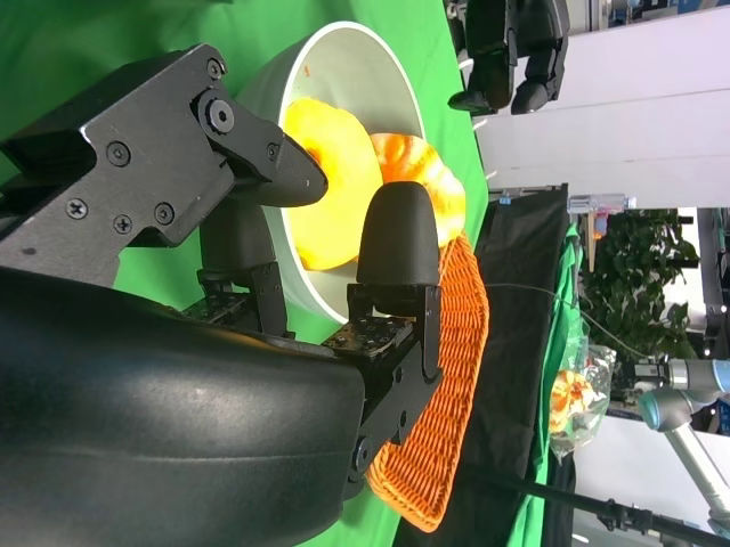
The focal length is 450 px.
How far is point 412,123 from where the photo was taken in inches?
14.18

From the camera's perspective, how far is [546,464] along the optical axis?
0.970 metres

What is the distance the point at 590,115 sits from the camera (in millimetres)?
2397

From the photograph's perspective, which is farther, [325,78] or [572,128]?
[572,128]

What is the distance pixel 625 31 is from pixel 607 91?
0.306 metres

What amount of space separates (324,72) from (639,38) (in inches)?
90.96

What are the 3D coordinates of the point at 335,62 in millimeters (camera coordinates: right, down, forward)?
(-25, -151, 315)

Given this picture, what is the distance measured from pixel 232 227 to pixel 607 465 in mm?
2112

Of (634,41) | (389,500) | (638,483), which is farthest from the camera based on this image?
(634,41)

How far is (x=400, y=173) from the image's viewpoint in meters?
0.332

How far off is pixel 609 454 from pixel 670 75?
5.778 feet

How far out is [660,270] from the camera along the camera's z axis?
174.87 inches

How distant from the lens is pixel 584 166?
2.662 metres

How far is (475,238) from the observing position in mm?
806

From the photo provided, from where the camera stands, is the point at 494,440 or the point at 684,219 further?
the point at 684,219

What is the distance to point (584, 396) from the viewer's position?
99.3 cm

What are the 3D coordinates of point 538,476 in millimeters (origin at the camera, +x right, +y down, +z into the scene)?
(351, 427, 918)

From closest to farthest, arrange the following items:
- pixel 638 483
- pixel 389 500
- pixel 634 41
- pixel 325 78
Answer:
pixel 325 78
pixel 389 500
pixel 638 483
pixel 634 41

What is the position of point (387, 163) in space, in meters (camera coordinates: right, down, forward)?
(0.013, -0.082, 0.333)

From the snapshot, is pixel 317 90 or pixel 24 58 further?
pixel 317 90

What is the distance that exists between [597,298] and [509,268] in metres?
3.828

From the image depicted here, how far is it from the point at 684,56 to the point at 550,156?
831mm

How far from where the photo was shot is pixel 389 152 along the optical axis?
1.093 ft
